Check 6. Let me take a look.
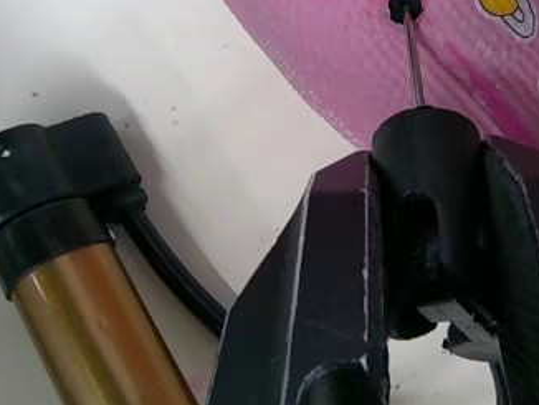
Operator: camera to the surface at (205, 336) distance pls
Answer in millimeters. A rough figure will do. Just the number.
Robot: 205
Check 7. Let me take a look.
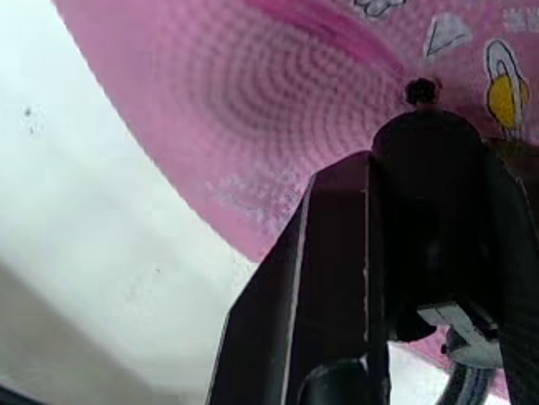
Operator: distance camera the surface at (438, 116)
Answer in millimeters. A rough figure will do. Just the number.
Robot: 92
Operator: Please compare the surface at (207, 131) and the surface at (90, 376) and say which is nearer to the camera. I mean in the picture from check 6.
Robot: surface at (90, 376)
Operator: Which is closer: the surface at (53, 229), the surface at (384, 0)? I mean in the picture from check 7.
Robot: surface at (384, 0)
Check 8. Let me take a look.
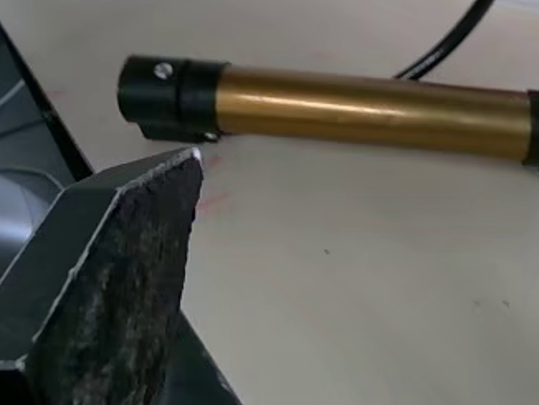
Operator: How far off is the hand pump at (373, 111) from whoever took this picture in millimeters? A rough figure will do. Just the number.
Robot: 256
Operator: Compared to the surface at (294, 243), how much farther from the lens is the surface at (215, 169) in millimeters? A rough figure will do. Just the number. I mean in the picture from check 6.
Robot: 136
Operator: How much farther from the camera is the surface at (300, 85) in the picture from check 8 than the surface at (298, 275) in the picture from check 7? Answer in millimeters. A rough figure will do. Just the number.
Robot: 195
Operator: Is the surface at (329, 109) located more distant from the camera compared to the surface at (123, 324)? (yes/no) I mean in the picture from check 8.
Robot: yes
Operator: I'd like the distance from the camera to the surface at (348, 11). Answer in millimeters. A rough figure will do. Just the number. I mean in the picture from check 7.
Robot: 86
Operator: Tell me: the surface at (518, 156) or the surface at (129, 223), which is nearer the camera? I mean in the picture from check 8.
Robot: surface at (129, 223)
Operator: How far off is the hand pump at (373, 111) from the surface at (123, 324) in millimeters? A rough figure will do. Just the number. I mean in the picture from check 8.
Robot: 196
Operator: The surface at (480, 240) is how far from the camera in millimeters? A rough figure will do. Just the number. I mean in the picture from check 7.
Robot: 84
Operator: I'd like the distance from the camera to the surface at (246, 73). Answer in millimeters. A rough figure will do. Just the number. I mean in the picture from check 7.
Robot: 92
